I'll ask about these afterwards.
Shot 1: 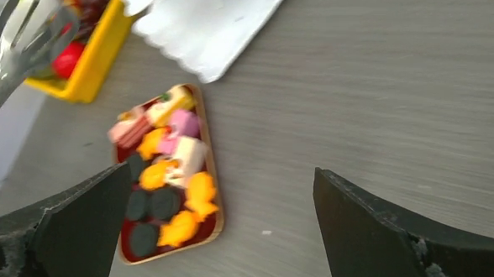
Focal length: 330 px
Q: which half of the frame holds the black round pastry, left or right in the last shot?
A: Left
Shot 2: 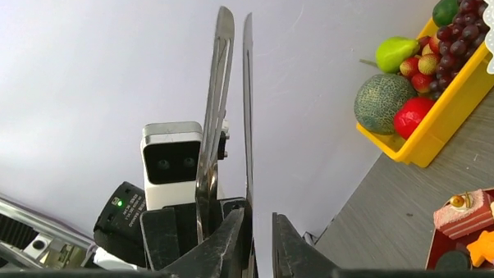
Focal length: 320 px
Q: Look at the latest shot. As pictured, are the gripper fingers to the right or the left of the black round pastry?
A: Left
